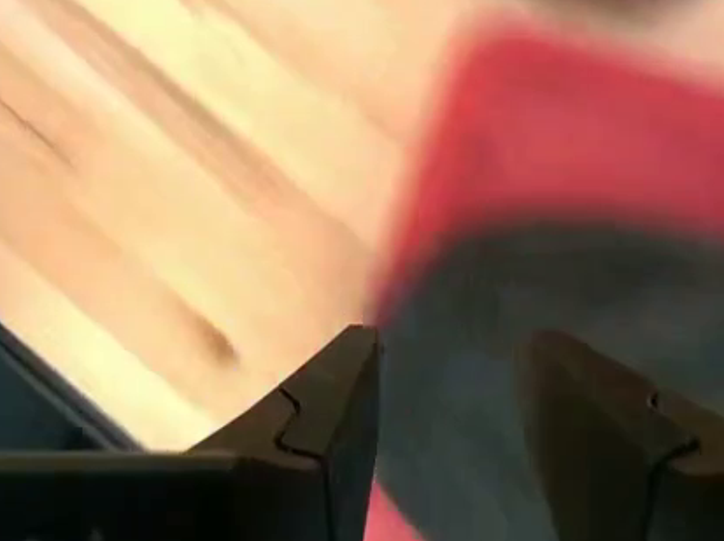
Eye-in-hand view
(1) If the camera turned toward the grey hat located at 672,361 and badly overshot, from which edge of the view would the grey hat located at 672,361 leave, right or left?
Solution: left
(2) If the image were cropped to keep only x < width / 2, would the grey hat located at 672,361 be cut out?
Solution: yes
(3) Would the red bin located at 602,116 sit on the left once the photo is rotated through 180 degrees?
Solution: yes
